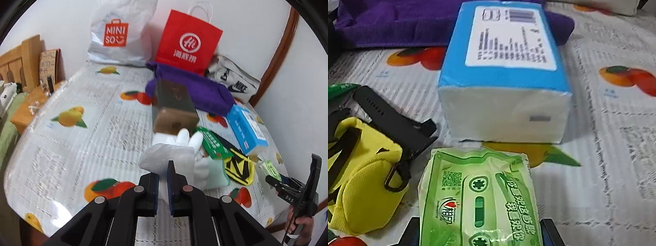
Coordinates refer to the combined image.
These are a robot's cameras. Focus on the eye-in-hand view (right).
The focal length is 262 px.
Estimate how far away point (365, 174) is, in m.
0.144
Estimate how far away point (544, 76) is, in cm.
16.4
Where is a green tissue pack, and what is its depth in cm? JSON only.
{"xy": [482, 229], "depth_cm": 10.4}
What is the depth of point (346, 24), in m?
0.354
